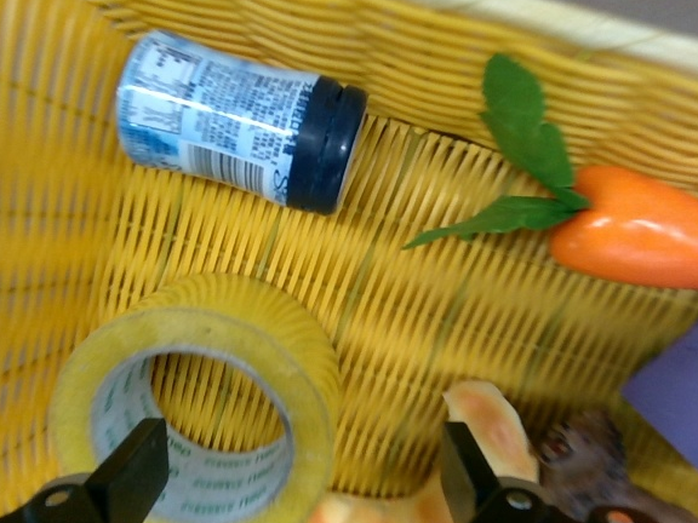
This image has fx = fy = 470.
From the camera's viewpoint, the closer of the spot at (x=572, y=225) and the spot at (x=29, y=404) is the spot at (x=572, y=225).
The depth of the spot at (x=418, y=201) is 0.204 m.
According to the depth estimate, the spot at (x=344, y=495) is 0.232 m from the camera.
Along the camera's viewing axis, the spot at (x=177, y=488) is 0.208 m out.
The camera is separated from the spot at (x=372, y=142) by 0.198 m.
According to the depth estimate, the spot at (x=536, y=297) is 0.208 m from the camera.
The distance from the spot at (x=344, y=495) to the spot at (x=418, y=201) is 0.149 m.
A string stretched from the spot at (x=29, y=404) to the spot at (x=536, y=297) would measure 0.237 m.
